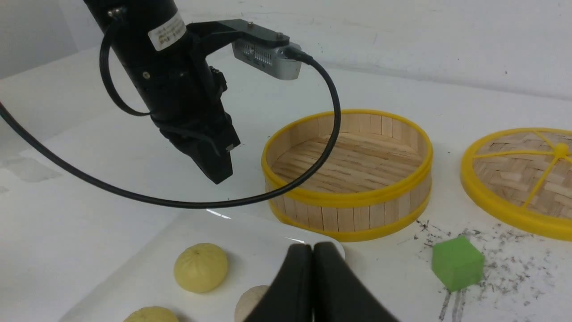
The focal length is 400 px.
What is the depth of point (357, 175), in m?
0.538
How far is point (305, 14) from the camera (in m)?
0.959
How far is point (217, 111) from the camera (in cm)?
34.1
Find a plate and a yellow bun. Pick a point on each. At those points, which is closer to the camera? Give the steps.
Plate: at (255, 239), depth ≈ 49.0 cm
Yellow bun: at (201, 264), depth ≈ 41.8 cm
Comparison: 41.8 < 49.0
Answer: yellow bun
